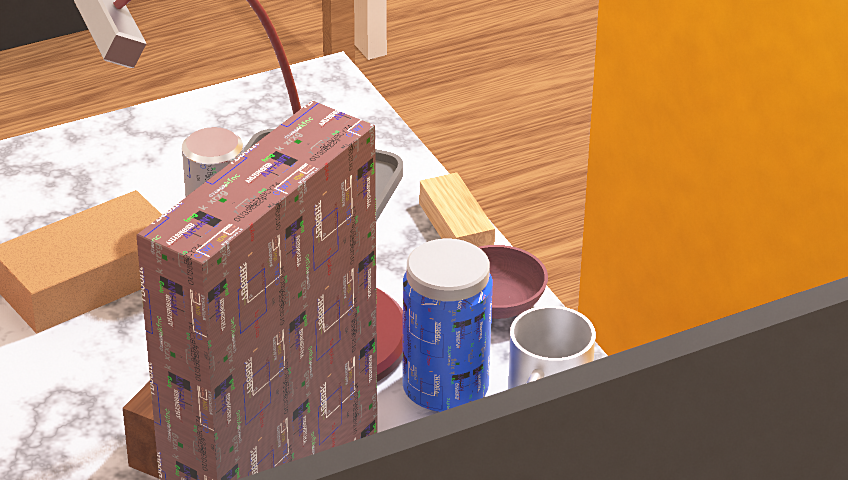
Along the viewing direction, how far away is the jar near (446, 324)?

around 5.5 feet

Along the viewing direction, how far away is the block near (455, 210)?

around 6.3 feet

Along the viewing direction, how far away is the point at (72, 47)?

around 12.4 feet

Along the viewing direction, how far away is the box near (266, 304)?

around 4.9 feet

